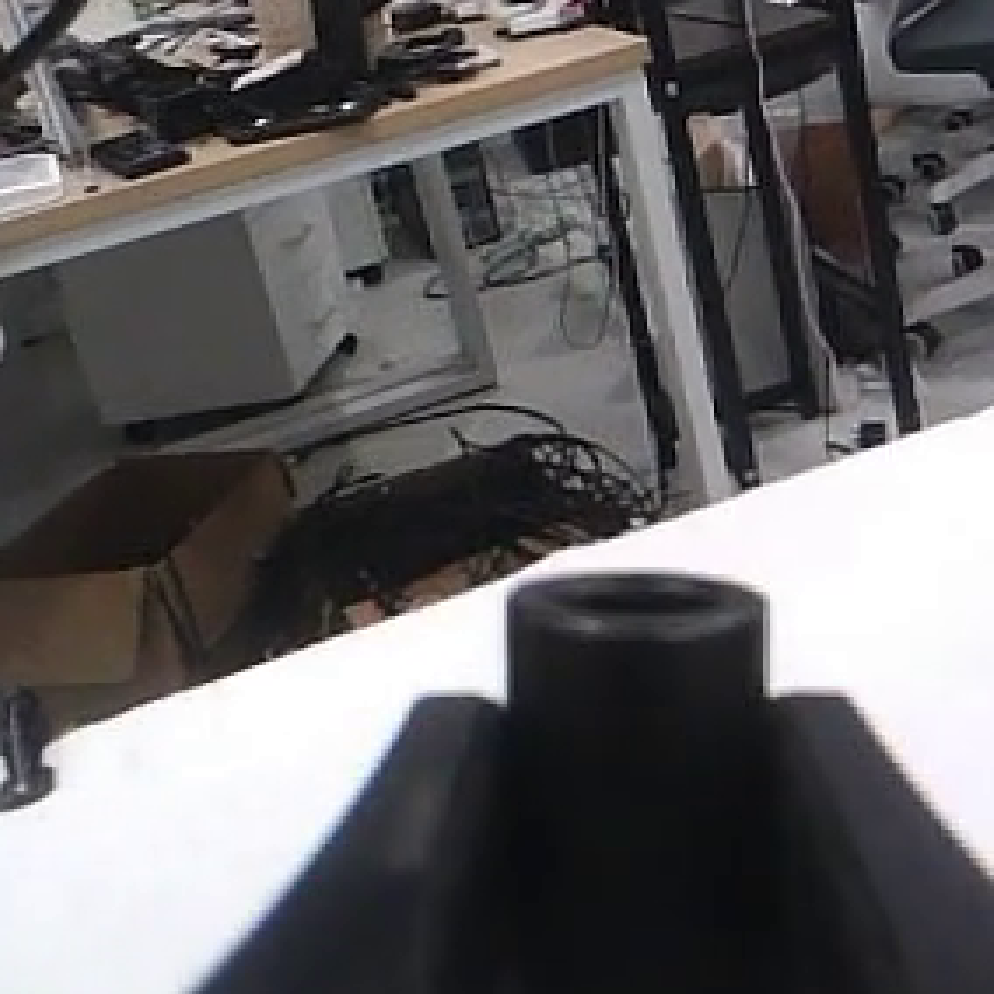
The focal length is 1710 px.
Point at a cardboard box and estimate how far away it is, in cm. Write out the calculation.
Location: (106, 610)
Edge pixels: (12, 684), (285, 470)
Apparent size = √((285 − 12)² + (684 − 470)²) = 347 px
Physical size ≈ 42.8 cm
Distance = focal length × physical size / apparent size = 1710 × 42.8 / 347 = 210.9 cm
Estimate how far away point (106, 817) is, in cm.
63.5
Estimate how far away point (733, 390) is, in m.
2.196
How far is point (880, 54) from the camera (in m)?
2.576
